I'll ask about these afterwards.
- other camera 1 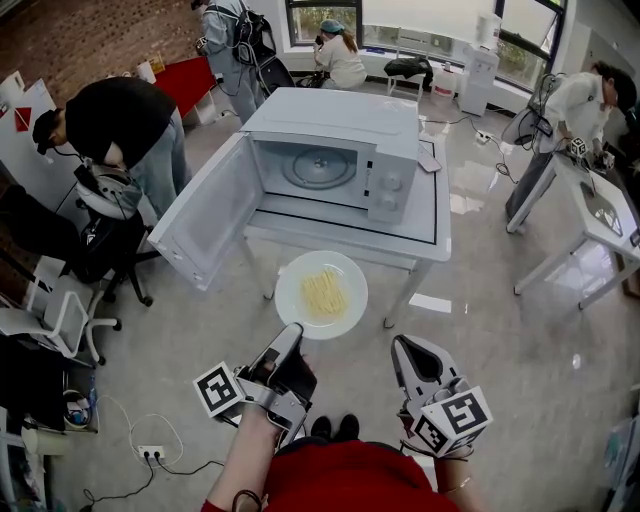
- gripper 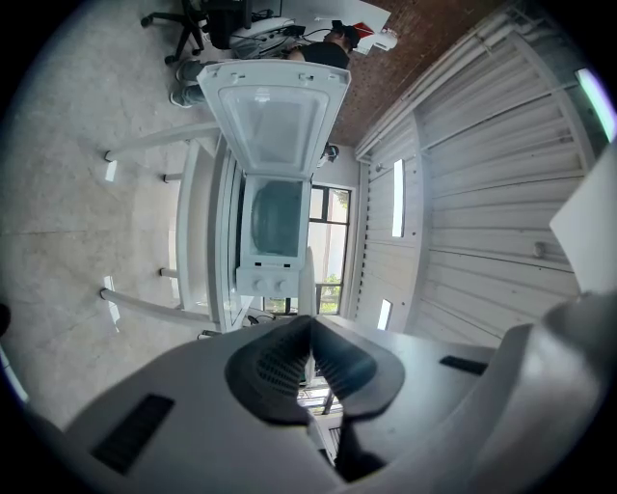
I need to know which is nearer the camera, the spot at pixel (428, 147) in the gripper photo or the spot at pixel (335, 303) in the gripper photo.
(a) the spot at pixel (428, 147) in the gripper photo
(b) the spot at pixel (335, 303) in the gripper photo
a
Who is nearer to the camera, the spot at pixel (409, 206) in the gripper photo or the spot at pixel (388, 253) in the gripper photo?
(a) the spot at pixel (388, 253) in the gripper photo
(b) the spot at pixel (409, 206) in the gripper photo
b
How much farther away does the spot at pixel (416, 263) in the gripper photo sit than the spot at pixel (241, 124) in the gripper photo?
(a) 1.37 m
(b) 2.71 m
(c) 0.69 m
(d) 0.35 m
a
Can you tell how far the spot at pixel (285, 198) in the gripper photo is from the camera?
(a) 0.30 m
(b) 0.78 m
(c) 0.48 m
c
